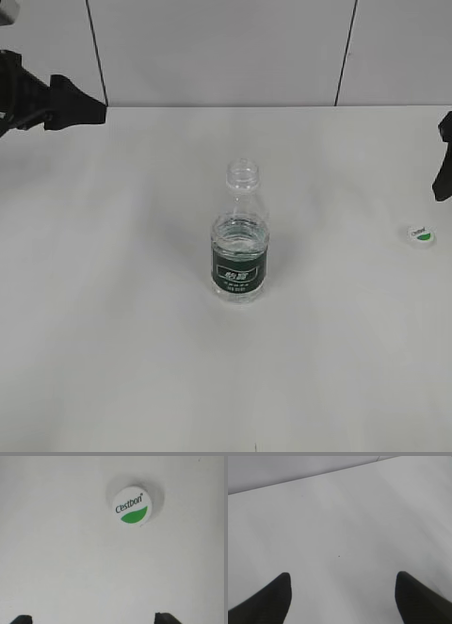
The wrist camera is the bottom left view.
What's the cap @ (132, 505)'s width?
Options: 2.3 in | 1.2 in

1.2 in

